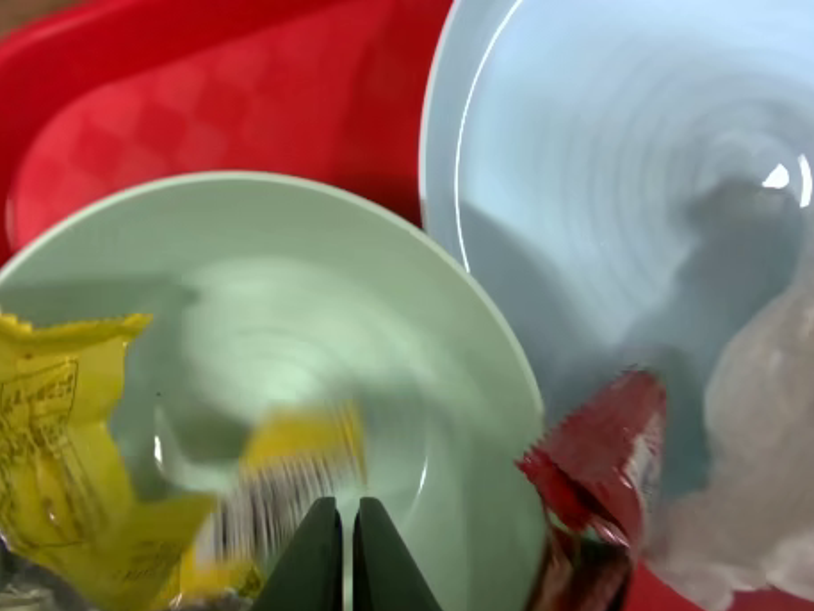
| the red tray at <132, 91> approach depth from fingertips | 9.3 centimeters |
| the red tray at <132, 91> above/below tool axis (wrist cam) | 6.0 centimeters up |
| required lateral move for the red tray at <132, 91> | Left |
